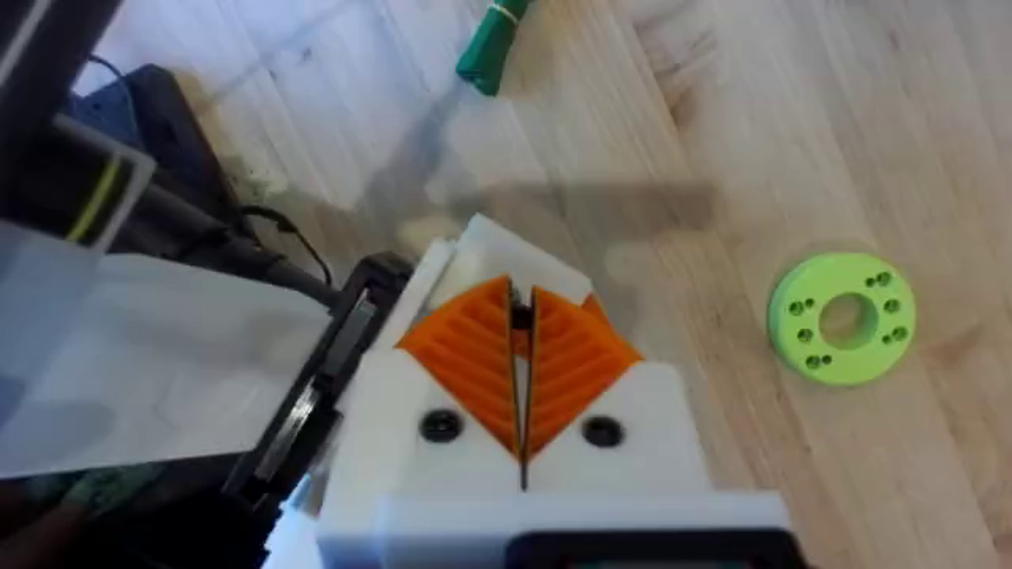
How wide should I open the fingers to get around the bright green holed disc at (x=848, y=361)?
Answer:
approximately 9.1 cm
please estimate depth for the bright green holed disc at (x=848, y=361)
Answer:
approximately 37.8 cm
